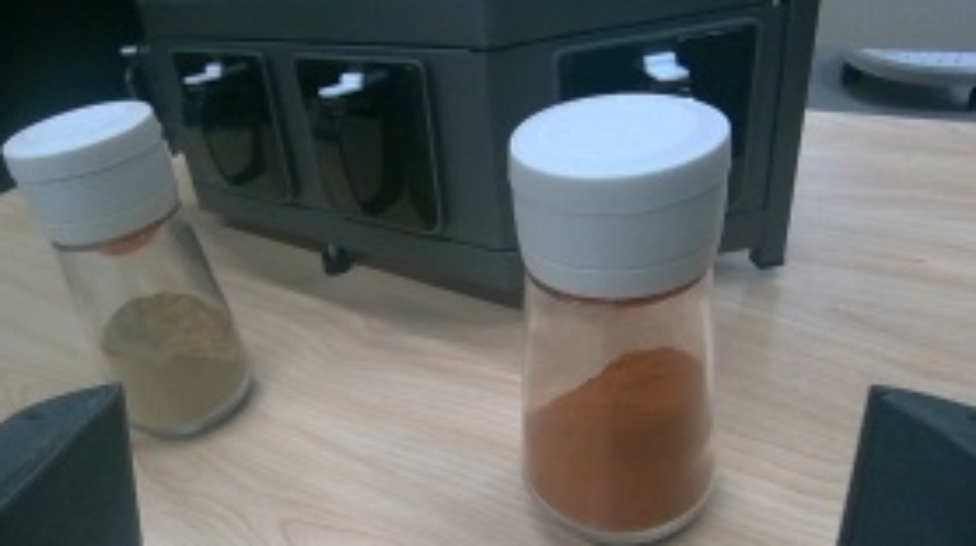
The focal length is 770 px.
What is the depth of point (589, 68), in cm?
31.9
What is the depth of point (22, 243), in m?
0.589
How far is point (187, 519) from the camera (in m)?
0.310
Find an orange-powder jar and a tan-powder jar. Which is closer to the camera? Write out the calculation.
Orange-powder jar: at (620, 316), depth ≈ 21.4 cm
Tan-powder jar: at (131, 264), depth ≈ 30.8 cm
Compare the depths: 21.4 < 30.8
Closer to the camera: orange-powder jar
